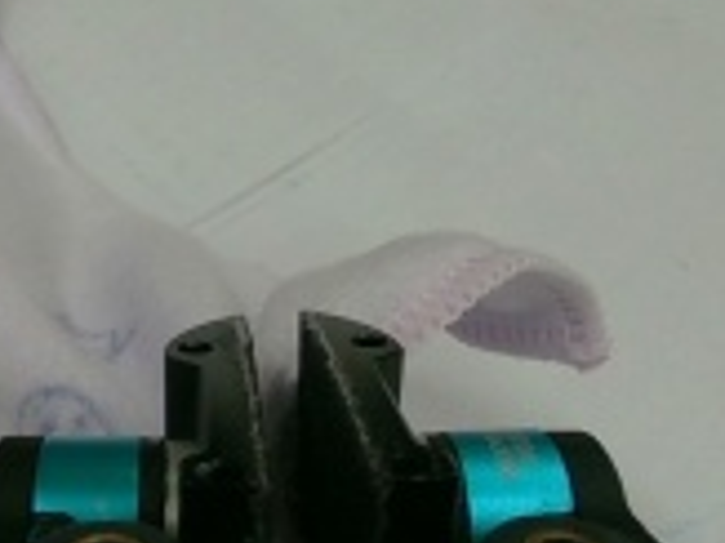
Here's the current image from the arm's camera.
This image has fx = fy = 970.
i need the depth for the surface at (522, 540)
a. 0.074 metres
b. 0.103 metres
-> a
Report the depth value at the surface at (567, 540).
a. 0.150 metres
b. 0.074 metres
-> b
Which is the closer of the two, the surface at (206, 28) or the surface at (482, 402)?
a. the surface at (206, 28)
b. the surface at (482, 402)
-> b
